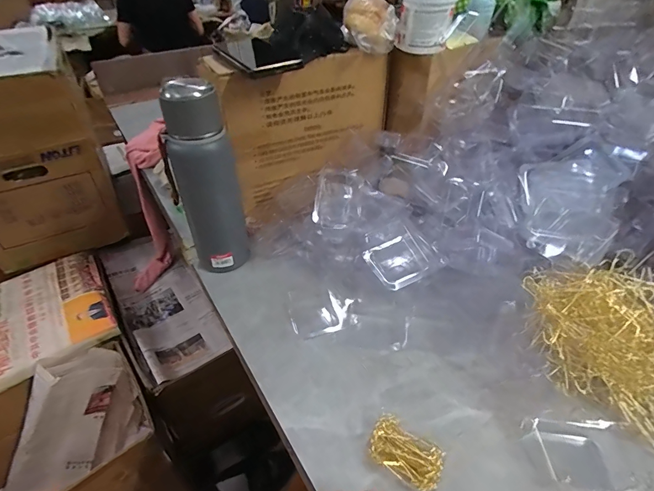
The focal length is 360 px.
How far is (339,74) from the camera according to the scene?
0.569 metres

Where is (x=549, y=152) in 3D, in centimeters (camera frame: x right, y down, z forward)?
(32.2, -13.5, 53.5)

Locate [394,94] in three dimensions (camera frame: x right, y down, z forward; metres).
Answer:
(0.114, -0.258, 0.624)

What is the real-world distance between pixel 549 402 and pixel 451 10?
1.732 ft

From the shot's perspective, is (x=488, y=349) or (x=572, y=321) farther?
(x=488, y=349)

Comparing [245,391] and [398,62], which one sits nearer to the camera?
[398,62]

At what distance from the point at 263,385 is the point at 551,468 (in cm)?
31.7

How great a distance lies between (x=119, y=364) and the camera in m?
0.868

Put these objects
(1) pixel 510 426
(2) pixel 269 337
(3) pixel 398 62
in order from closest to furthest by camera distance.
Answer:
(1) pixel 510 426 → (2) pixel 269 337 → (3) pixel 398 62

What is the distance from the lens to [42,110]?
83.8 cm

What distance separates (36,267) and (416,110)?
3.653 feet

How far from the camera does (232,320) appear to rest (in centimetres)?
52.1

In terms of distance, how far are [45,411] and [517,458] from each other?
972 mm

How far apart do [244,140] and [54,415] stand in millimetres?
823

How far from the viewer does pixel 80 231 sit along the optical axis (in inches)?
40.97

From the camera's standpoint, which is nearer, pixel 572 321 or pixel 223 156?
pixel 572 321

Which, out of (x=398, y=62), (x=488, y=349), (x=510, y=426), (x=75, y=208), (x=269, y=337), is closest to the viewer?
(x=510, y=426)

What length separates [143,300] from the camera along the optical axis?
1.019 meters

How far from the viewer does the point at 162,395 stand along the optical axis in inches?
31.45

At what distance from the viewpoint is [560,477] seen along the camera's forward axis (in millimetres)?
364

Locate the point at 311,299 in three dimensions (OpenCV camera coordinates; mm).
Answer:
(-23, 79, 533)

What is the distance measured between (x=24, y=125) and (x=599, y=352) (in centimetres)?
115.5

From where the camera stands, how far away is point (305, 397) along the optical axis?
0.425 meters
